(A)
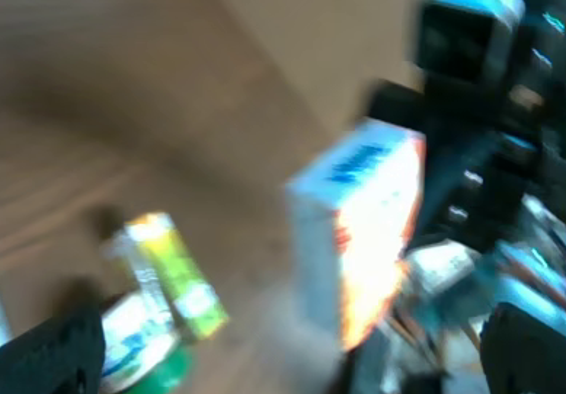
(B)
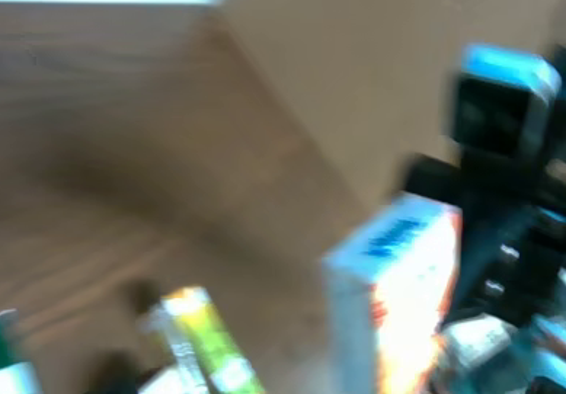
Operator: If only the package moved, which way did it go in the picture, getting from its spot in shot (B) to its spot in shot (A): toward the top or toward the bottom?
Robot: Toward the top
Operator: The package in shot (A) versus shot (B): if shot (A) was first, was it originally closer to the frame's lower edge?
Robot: No
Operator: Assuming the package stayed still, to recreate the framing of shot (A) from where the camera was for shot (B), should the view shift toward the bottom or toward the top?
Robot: Toward the bottom
